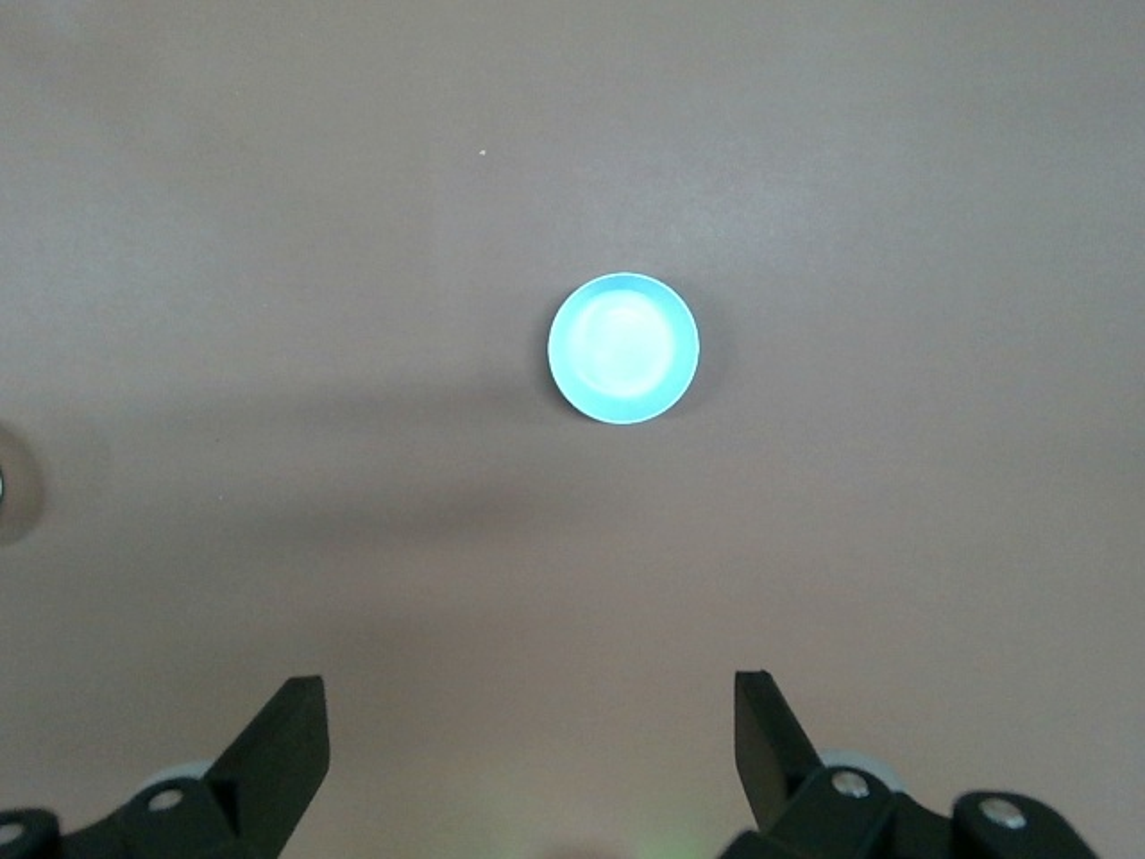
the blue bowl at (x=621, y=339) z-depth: 23 inches.
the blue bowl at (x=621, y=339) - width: 5 inches.
